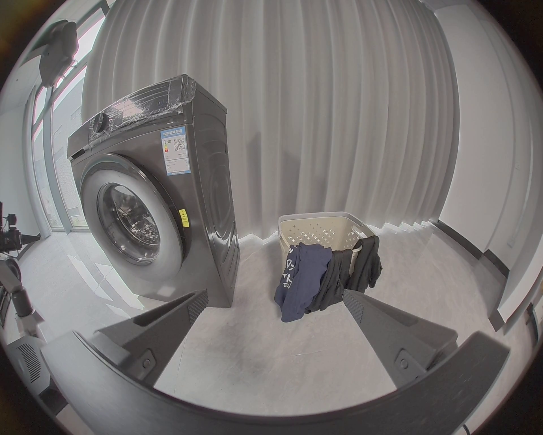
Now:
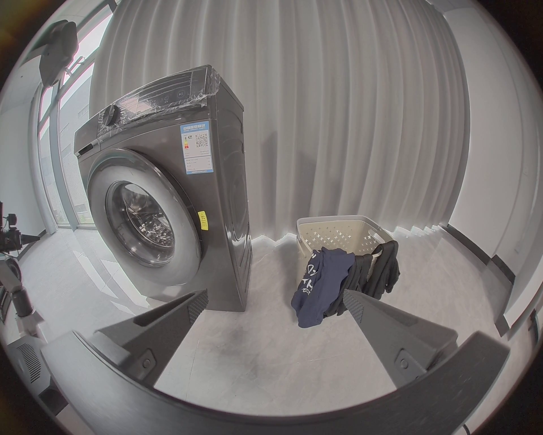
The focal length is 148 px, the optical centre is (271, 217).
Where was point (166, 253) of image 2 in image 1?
[153, 251]
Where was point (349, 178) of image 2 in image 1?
[334, 176]
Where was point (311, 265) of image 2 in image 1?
[289, 260]
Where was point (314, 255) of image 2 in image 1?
[291, 250]
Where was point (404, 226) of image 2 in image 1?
[393, 223]
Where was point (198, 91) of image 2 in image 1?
[175, 100]
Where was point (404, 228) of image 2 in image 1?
[393, 224]
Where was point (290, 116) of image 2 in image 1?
[273, 117]
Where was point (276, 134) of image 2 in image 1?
[260, 134]
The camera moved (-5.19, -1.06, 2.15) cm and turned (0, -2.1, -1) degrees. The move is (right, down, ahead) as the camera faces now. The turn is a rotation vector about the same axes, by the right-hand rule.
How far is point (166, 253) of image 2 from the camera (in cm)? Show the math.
Same point in image 1: (153, 251)
Lens distortion: too large to triangulate
Depth ≈ 44.8 cm
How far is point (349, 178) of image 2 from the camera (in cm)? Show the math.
Same point in image 1: (334, 176)
Lens distortion: too large to triangulate
Depth ≈ 85.9 cm
